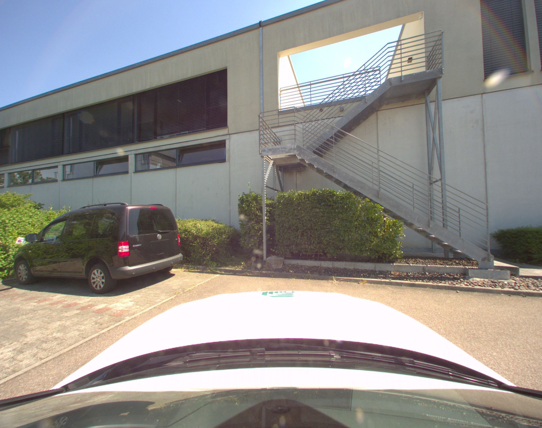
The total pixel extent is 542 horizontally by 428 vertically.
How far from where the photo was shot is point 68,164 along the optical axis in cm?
1243

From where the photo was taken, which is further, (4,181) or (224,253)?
(4,181)

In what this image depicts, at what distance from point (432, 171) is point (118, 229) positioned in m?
8.62

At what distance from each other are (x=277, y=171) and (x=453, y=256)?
5923 mm

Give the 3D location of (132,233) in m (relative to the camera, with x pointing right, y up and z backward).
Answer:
(-2.88, -0.39, -4.37)

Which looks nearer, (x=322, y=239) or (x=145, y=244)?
(x=145, y=244)

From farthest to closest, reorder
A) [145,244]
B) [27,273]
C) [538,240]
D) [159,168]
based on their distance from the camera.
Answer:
[159,168], [27,273], [538,240], [145,244]

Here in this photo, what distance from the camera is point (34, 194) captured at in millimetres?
13446

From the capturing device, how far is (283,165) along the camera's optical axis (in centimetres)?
700

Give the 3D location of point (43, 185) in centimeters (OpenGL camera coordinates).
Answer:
(-1420, 176, -1318)

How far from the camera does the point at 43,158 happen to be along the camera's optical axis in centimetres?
1345

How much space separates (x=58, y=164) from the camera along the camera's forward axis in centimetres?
1271

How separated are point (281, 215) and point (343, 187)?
2123 mm

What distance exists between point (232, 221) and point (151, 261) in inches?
170

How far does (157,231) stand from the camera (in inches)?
188

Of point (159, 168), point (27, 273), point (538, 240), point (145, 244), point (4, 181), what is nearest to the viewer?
point (145, 244)

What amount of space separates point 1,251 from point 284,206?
768 centimetres

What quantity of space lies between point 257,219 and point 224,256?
151 cm

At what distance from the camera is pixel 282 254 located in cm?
572

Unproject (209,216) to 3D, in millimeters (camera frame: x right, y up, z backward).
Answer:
(-2680, -98, -9131)

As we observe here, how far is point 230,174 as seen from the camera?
29.0 feet

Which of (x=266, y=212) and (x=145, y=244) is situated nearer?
(x=145, y=244)

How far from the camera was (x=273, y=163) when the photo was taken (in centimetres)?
693
